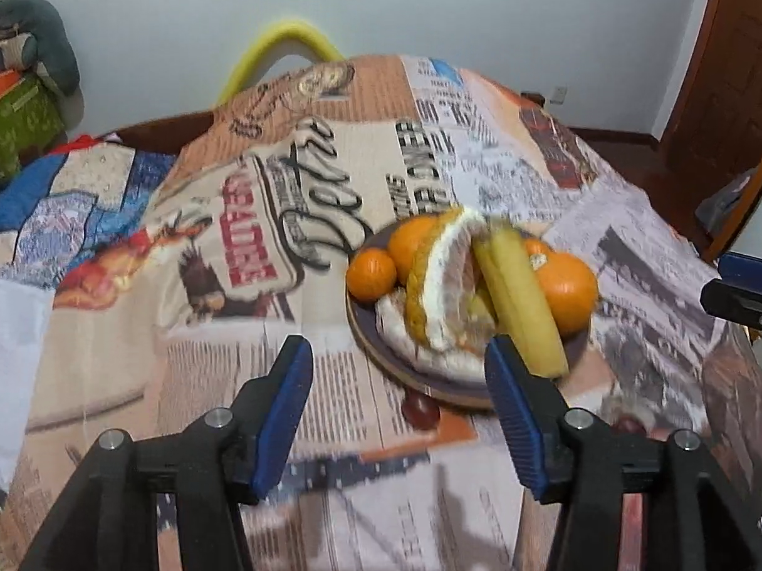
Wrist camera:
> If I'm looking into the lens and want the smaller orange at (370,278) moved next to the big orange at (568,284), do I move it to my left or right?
Left
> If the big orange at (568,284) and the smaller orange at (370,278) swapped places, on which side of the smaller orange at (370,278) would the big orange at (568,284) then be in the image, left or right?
Left
